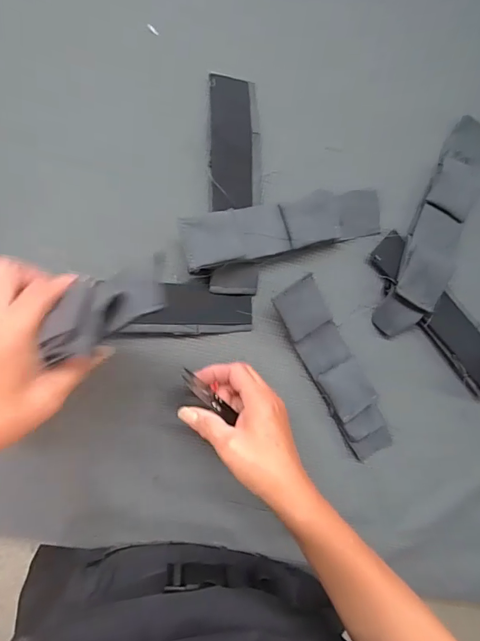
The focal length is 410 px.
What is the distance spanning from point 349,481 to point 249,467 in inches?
6.75

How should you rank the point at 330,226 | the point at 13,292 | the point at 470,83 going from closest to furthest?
the point at 13,292, the point at 330,226, the point at 470,83

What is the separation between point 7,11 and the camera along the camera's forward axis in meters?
0.409

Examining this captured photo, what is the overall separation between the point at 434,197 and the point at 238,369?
0.864 feet

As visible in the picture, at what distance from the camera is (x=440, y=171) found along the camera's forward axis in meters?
0.408

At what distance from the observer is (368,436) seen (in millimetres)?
405

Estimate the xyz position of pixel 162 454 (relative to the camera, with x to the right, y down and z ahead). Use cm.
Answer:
(-7.7, 13.5, 41.5)

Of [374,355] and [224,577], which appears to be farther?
[374,355]

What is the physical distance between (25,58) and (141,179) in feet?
0.466

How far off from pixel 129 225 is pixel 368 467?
341 millimetres

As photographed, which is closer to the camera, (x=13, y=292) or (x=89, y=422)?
(x=13, y=292)

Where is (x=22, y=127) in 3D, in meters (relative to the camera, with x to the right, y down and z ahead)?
(-0.200, -0.178, 0.414)

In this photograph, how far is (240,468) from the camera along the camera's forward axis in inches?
11.84

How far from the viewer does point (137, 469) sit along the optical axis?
409 millimetres

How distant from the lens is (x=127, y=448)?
40.9 centimetres

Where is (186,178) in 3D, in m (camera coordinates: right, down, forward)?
(-0.052, -0.140, 0.425)

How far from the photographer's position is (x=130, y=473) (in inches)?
16.01

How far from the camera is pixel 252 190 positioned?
400 millimetres

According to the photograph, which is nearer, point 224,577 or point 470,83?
point 224,577

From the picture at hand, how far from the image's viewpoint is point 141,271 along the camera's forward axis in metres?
0.418

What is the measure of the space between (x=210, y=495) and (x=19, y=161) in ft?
1.211

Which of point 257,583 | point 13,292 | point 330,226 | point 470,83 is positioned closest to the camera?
point 13,292

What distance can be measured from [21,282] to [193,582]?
26.1cm
